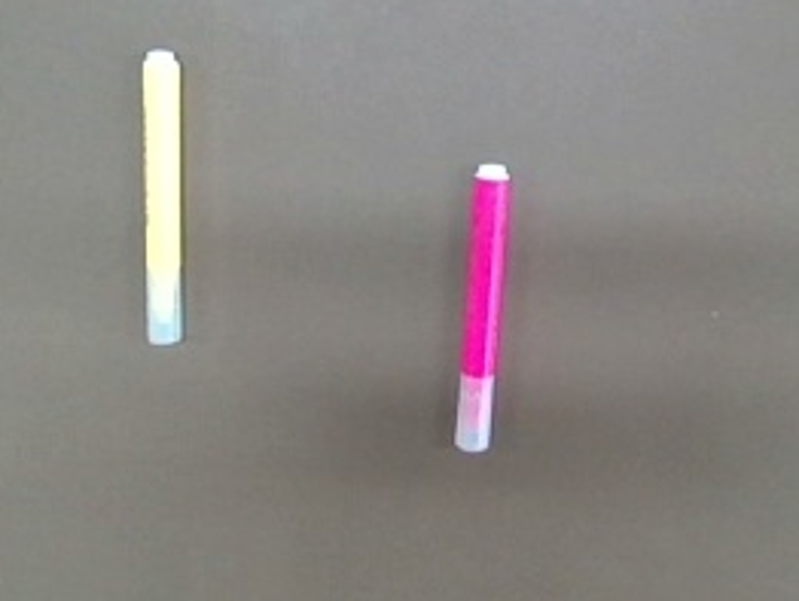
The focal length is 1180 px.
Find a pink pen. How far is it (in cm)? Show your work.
Location: (492, 181)
Edge pixels: (472, 450), (494, 164)
Size in the image = sqrt((494 - 472)^2 + (450 - 164)^2) = 287 px
Actual size ≈ 13.3 cm
Distance from the camera = focal length * actual size / size in the image = 1180 * 13.3 / 287 = 54.7 cm
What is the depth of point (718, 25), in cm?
52.6
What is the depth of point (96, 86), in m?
0.535
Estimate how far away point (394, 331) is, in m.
0.550
